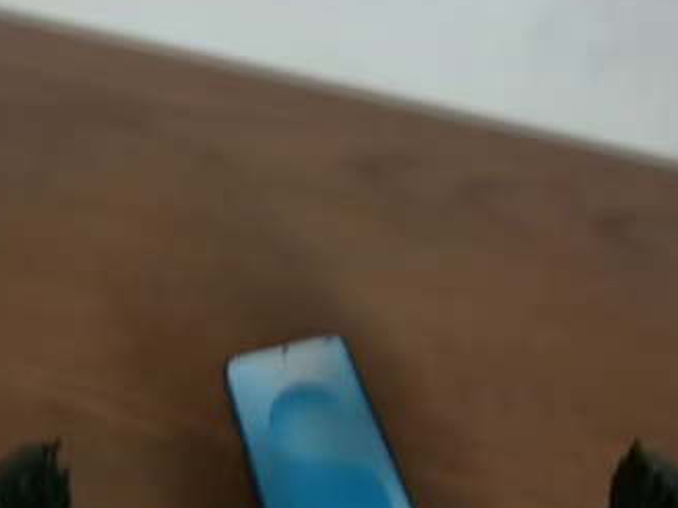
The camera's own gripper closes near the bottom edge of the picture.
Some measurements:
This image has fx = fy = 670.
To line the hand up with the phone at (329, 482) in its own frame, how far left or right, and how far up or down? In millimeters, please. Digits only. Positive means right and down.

-7, 195

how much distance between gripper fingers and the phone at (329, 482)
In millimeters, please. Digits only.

274

